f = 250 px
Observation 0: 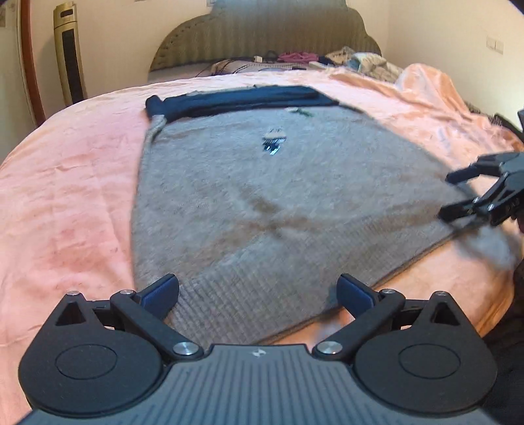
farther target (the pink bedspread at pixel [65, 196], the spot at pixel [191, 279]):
The pink bedspread at pixel [65, 196].
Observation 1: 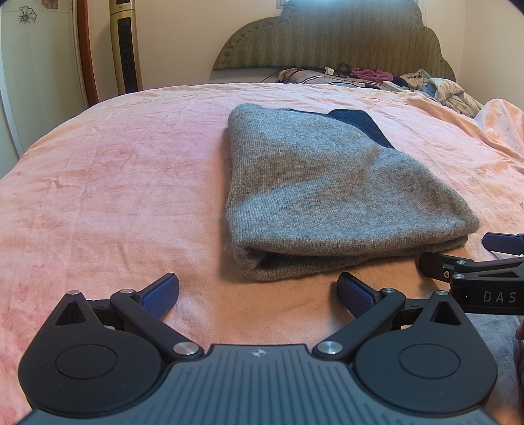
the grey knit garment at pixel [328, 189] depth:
17 centimeters.
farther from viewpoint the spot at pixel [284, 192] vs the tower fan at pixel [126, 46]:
The tower fan at pixel [126, 46].
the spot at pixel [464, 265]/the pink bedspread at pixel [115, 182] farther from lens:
The pink bedspread at pixel [115, 182].
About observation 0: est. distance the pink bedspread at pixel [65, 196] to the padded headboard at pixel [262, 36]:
158 centimeters.
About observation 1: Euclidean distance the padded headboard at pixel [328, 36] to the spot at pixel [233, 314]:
155 centimeters.
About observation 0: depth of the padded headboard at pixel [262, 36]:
126 centimeters.
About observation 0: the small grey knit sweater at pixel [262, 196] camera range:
22 centimeters.
